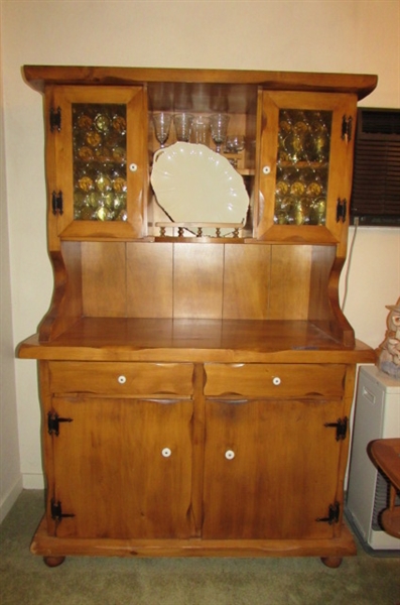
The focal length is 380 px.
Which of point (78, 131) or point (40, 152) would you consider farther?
point (40, 152)

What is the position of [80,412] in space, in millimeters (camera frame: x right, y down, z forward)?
(-438, 403, 1374)

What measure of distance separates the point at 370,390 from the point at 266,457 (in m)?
0.58

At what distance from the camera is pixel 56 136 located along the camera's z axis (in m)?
1.37

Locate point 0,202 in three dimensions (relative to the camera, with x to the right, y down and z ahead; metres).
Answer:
(-0.89, -0.45, 1.67)

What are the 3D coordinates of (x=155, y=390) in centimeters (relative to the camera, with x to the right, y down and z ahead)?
(-16, 32, 136)

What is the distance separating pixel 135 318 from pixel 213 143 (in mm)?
846

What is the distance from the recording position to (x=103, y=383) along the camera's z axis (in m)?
1.36

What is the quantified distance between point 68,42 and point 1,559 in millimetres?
2185

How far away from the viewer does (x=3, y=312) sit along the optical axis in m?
1.73

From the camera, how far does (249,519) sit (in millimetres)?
1431

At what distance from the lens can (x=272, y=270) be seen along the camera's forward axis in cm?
176

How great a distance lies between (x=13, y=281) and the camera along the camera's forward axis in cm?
180

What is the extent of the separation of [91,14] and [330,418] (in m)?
1.96

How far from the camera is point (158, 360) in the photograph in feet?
4.37

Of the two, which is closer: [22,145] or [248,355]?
[248,355]

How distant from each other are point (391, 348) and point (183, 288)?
0.95m

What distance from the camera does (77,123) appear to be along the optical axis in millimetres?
1396

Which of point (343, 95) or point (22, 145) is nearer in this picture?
point (343, 95)

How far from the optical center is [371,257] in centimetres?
182

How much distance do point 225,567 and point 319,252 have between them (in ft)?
4.44
